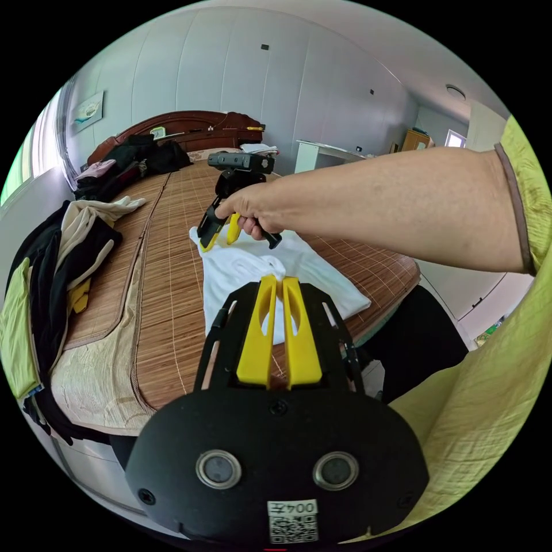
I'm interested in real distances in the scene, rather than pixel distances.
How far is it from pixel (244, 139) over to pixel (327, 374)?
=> 220.4 centimeters
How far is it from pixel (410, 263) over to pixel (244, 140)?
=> 205.2 centimeters
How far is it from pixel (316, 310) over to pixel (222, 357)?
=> 5.6 centimeters
